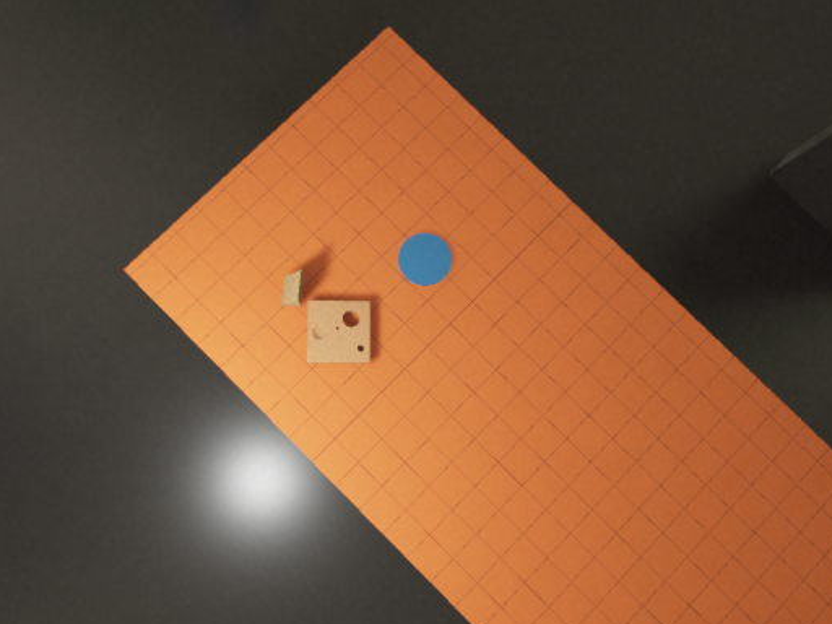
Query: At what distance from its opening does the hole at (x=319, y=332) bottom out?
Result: 0.5cm.
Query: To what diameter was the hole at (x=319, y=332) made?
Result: 2.4cm.
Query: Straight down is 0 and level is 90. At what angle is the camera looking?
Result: 11°.
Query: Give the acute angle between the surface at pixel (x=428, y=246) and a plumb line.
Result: 90°.
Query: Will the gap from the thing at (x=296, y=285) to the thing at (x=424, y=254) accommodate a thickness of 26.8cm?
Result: No.
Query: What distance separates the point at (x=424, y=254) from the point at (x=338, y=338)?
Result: 20.9cm.
